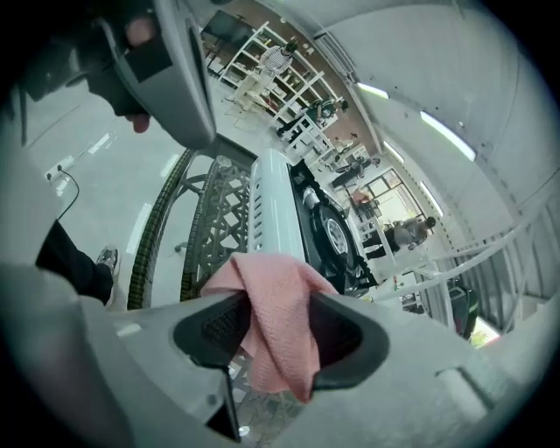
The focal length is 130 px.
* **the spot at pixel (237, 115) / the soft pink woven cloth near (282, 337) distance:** 2815 mm
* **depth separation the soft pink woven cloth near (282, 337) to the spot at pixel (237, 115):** 1804 mm
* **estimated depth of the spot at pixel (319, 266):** 159 mm
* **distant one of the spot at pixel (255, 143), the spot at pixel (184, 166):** The spot at pixel (255, 143)
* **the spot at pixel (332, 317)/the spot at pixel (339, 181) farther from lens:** The spot at pixel (339, 181)
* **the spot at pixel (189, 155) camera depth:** 180 mm
